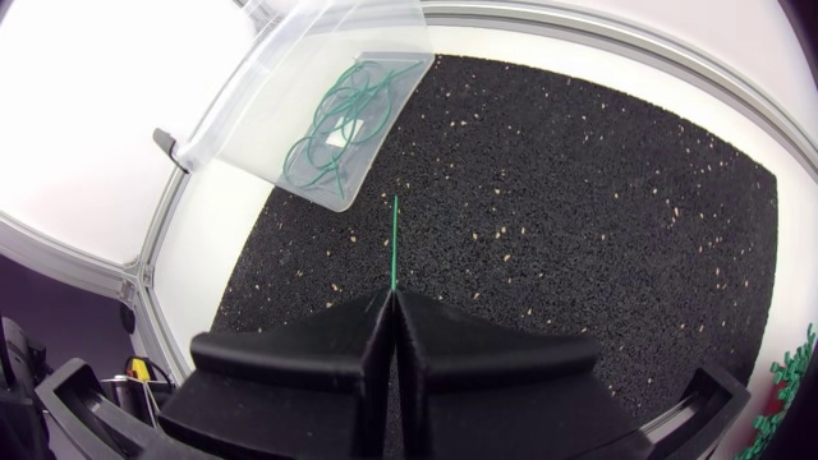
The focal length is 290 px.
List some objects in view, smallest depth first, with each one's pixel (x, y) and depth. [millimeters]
1. clear plastic container: [308, 111], 209 mm
2. black speckled rubber mat: [531, 199], 224 mm

